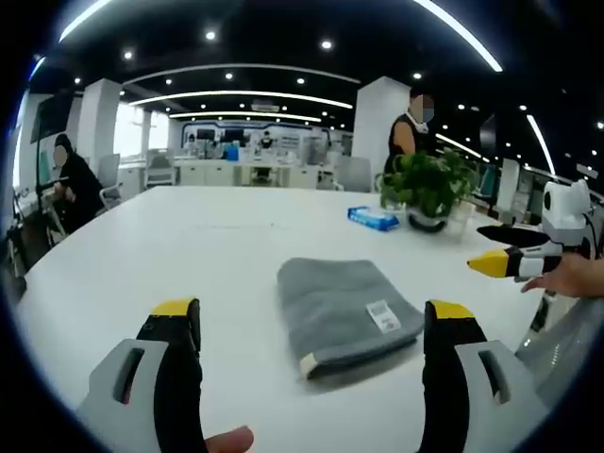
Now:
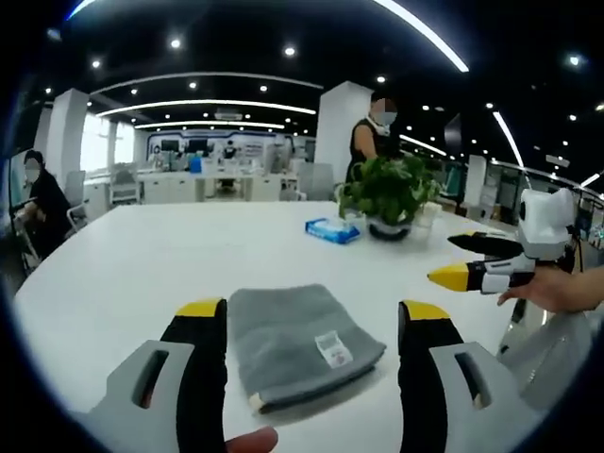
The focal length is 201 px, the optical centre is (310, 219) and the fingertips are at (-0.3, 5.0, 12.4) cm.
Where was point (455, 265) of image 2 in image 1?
[494, 251]
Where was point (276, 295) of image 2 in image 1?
[330, 265]
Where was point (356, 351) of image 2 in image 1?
[403, 320]
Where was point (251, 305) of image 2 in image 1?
[305, 272]
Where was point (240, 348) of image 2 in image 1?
[291, 313]
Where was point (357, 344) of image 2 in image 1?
[404, 314]
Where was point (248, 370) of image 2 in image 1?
[300, 334]
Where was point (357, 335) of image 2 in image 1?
[404, 306]
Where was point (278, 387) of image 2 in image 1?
[333, 348]
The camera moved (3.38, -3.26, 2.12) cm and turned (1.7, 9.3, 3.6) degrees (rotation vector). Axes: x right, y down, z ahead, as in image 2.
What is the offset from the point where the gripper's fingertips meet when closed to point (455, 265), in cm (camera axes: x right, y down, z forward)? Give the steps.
Match in image 1: (494, 251)
Lens distortion: too large to triangulate
Estimated depth ≈ 17.1 cm
Right of the camera ≈ 15.7 cm
Down from the camera ≈ 5.0 cm
Offset = (right, down, depth) − fingertips = (15.7, 5.0, 17.1) − (-0.3, 5.0, 12.4) = (16.0, 0.0, 4.7) cm
Between the fingers? no
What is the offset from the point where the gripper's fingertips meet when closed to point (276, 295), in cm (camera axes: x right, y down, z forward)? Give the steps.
Match in image 1: (330, 265)
Lens distortion: too large to triangulate
Estimated depth ≈ 27.5 cm
Right of the camera ≈ -4.8 cm
Down from the camera ≈ 11.2 cm
Offset = (right, down, depth) − fingertips = (-4.8, 11.2, 27.5) − (-0.3, 5.0, 12.4) = (-4.5, 6.2, 15.1) cm
Between the fingers? no
